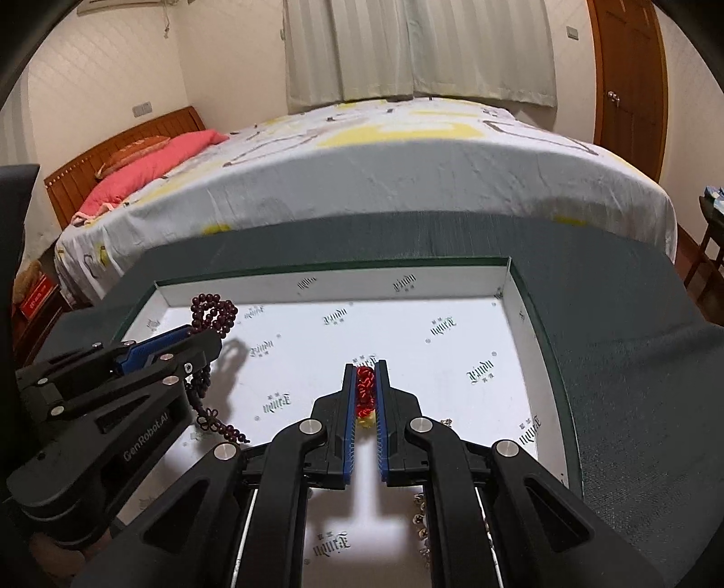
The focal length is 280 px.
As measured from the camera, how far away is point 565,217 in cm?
30.4

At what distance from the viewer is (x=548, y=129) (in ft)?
4.019

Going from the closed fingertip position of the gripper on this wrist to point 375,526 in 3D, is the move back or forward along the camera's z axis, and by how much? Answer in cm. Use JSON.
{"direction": "back", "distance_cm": 3.0}

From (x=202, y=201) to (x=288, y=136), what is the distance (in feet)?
1.110

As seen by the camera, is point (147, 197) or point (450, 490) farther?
point (147, 197)

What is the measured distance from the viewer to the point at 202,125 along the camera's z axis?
5.060 feet

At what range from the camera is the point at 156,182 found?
0.726 m

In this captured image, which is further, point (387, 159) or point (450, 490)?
point (387, 159)

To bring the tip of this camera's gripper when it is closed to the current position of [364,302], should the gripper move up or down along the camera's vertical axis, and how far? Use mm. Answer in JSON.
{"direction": "up", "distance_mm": 37}

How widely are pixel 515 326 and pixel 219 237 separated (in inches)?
16.66

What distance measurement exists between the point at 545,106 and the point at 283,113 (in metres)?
1.710

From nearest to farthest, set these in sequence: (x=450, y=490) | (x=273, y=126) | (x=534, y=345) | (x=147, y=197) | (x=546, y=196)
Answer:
(x=450, y=490)
(x=534, y=345)
(x=546, y=196)
(x=147, y=197)
(x=273, y=126)

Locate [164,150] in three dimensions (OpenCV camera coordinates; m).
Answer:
(-0.999, -0.758, 0.944)

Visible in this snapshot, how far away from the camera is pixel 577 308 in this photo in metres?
0.178

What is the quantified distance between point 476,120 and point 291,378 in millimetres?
619

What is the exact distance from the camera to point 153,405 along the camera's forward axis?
0.067m

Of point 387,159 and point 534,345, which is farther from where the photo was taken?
point 387,159

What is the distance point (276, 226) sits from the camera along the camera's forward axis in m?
0.373

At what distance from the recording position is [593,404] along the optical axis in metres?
0.120

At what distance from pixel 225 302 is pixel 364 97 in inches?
65.49

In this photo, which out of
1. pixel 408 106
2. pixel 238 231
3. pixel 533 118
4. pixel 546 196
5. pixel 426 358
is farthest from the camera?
pixel 533 118

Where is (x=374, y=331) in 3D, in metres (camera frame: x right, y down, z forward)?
(0.006, 0.019, 0.187)

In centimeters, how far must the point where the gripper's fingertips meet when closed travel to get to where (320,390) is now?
4.5

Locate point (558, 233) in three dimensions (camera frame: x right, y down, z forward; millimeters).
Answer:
(234, -85, 271)

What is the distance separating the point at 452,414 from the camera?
0.448ft

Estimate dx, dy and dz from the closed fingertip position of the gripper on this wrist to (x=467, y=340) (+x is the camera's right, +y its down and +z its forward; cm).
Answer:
(6.4, -1.3, 4.0)

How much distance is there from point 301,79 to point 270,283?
1751 millimetres
